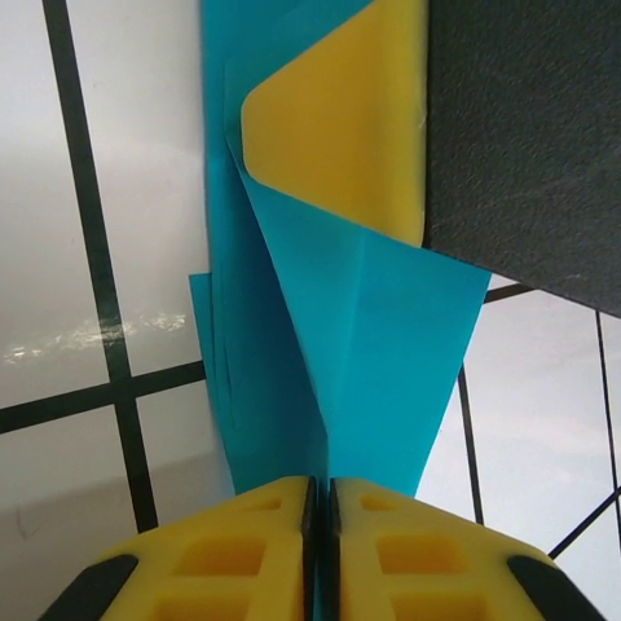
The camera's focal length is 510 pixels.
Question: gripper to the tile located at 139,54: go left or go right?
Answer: Left.

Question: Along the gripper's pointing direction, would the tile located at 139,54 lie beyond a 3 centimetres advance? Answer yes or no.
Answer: Yes.

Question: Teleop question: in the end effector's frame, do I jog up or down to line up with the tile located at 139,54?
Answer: Up.

